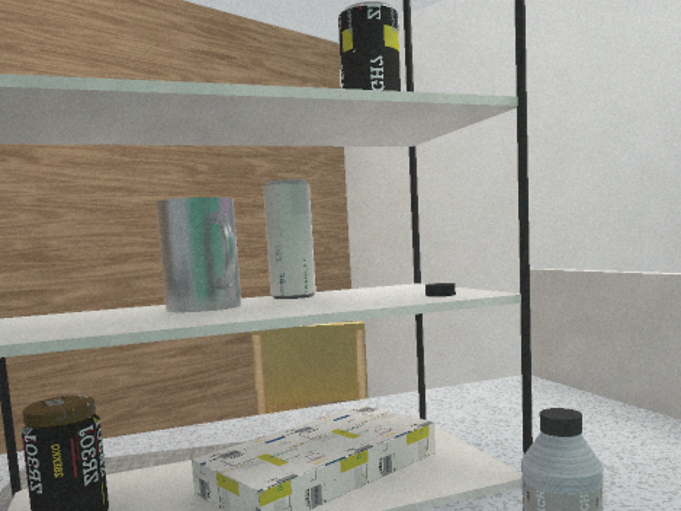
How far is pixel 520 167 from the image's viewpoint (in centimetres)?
57.4

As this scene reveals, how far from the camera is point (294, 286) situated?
0.659 meters

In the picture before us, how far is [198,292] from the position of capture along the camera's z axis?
0.579 metres

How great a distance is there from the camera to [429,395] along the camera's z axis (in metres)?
0.956

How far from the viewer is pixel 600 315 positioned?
0.896m

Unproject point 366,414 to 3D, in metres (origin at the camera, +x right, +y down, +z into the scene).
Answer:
(0.033, 0.199, 0.709)

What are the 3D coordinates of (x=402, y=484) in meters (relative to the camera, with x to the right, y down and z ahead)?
(0.065, 0.238, 0.583)

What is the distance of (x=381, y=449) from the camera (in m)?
0.602

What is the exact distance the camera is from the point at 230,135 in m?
0.647

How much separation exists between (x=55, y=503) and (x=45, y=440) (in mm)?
59

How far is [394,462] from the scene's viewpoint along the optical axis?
61.6 centimetres

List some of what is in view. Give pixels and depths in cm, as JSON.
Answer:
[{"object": "can", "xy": [289, 238], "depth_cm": 65.8}, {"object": "box", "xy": [310, 463], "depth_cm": 55.5}, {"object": "jar", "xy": [64, 463], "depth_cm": 51.1}]
